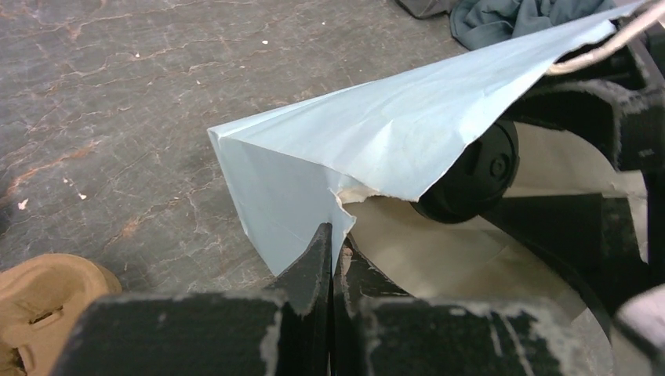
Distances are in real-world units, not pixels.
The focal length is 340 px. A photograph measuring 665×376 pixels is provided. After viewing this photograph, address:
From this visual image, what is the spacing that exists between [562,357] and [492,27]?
0.626 m

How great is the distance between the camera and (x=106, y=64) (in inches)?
15.45

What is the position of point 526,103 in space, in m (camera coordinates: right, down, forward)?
(0.078, -0.035, 0.139)

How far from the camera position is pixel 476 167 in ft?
0.682

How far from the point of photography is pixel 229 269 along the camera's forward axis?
33.3cm

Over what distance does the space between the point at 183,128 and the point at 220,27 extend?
0.166 m

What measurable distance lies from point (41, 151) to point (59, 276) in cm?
16.8

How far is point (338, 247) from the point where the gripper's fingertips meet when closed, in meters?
0.036

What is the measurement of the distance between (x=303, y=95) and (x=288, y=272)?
37.7 centimetres

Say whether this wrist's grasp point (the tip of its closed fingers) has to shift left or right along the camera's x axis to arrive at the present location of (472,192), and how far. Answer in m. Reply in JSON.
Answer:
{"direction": "right", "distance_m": 0.086}

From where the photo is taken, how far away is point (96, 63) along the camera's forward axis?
390 mm

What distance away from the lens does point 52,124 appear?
35.1cm

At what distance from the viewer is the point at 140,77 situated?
1.298ft

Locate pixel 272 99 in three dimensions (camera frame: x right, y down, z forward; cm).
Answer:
(-8.2, -11.2, 42.5)

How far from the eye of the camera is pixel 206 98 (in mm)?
405

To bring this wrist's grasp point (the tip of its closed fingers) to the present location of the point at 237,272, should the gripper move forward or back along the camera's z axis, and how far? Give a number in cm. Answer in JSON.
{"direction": "forward", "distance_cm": 18.4}

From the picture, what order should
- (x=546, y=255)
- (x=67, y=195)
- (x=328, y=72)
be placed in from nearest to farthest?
(x=546, y=255) < (x=67, y=195) < (x=328, y=72)

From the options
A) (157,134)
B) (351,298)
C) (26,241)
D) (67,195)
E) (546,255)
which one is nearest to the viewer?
(351,298)

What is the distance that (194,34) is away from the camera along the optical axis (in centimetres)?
43.9

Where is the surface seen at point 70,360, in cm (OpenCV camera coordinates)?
(-2.4, 1.5, 3.0)

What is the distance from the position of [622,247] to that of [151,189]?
376 mm

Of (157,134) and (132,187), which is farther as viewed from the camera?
(157,134)

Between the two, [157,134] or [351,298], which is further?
[157,134]

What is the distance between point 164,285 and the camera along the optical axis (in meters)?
0.314

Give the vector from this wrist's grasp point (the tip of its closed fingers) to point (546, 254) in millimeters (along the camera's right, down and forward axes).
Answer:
(108, 15, 22)

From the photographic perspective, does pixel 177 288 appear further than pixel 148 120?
No

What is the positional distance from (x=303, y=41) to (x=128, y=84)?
0.231 meters
